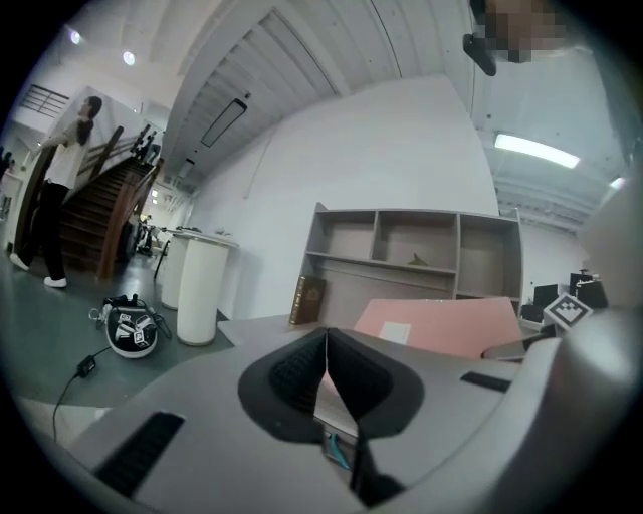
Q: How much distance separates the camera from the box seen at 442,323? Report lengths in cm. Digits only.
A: 22.5
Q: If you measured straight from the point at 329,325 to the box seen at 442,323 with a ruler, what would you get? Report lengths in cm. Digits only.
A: 56.6
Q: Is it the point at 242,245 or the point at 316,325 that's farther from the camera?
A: point at 242,245
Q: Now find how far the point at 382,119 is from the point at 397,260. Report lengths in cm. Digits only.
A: 101.8
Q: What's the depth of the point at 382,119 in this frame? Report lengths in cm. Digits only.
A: 82.4
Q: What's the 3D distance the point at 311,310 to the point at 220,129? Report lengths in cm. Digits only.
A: 246.8
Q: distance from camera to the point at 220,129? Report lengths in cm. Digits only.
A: 142.8
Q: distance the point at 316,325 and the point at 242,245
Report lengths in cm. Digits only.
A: 100.8
